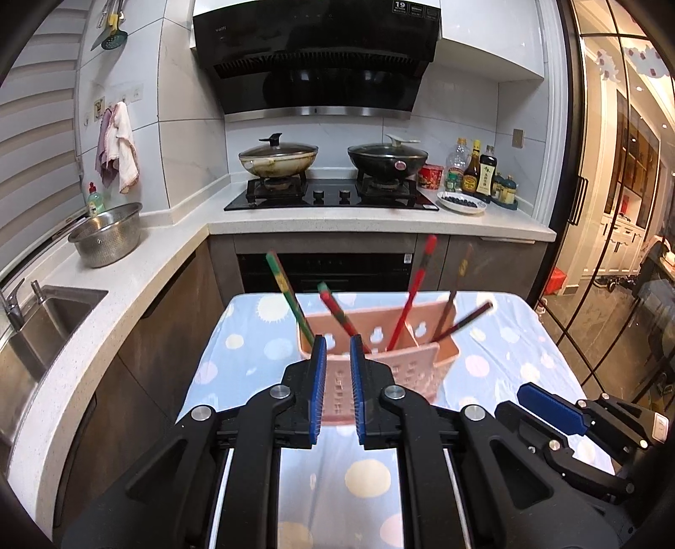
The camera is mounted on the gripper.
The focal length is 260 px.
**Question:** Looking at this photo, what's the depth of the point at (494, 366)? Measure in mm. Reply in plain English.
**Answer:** In this image, the depth of the point at (494, 366) is roughly 372 mm.

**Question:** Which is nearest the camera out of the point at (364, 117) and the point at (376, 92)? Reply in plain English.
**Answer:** Between the point at (364, 117) and the point at (376, 92), the one more in the foreground is the point at (376, 92).

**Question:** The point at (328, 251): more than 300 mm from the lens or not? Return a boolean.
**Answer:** true

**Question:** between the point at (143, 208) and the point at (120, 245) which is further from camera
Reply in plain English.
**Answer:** In terms of distance to the camera, between the point at (143, 208) and the point at (120, 245) the larger belongs to the point at (143, 208).

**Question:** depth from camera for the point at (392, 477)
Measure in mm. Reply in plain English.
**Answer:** The range from the camera to the point at (392, 477) is 234 mm.

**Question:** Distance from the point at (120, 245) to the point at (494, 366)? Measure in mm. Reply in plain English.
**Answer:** Going straight from the point at (494, 366) to the point at (120, 245) covers 922 mm.

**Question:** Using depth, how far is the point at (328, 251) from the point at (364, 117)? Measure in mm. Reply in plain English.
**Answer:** As the crow flies, the point at (328, 251) to the point at (364, 117) is 755 mm.

